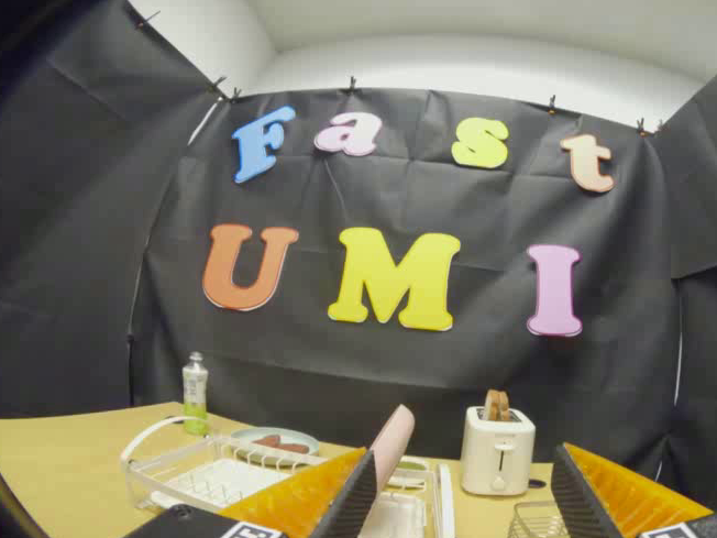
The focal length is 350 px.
Estimate the camera's range to the white dish rack at column 415, row 526.
13.7 in or so.
Is the green bottle at column 195, row 394 more remote from the camera than the white toaster at column 496, row 451? (Y/N)
Y.
Tell me the distance between the camera and the grey-blue dish at column 272, row 440.
Its depth is about 27.8 in.
Tell me if the spot at pixel column 476, row 412 is beyond 60 in from the camera. (Y/N)
N.
What margin of depth does the spot at pixel column 428, row 55 have over the spot at pixel column 481, row 375?
I'd say 15.2 in.
